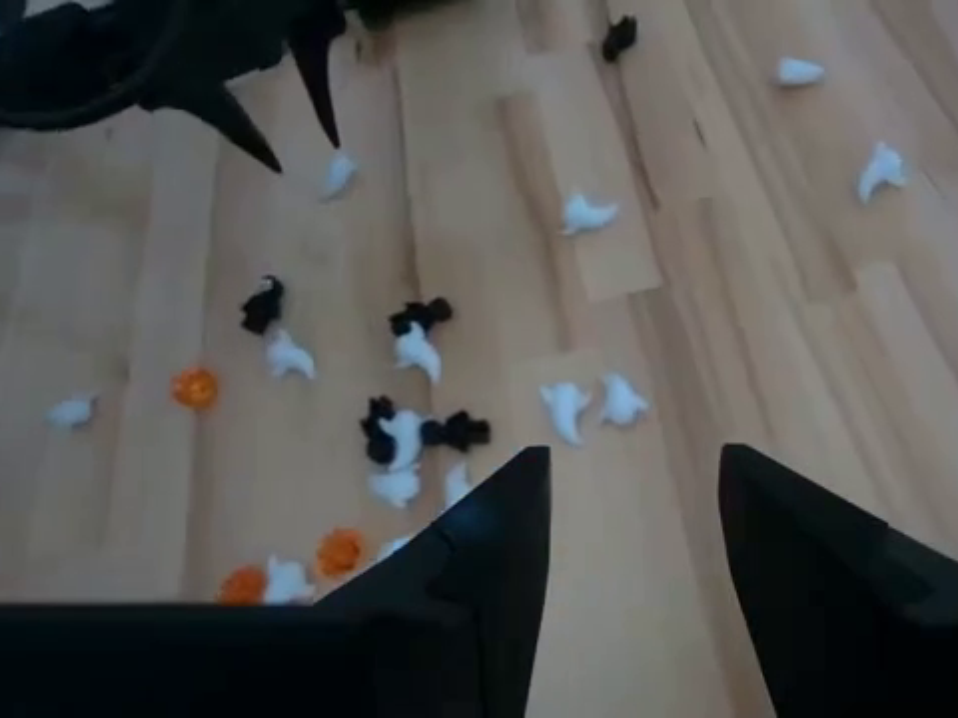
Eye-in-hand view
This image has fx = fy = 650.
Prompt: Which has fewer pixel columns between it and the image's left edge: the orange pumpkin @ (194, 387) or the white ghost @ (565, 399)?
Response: the orange pumpkin

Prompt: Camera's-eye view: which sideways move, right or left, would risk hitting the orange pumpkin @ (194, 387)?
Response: left

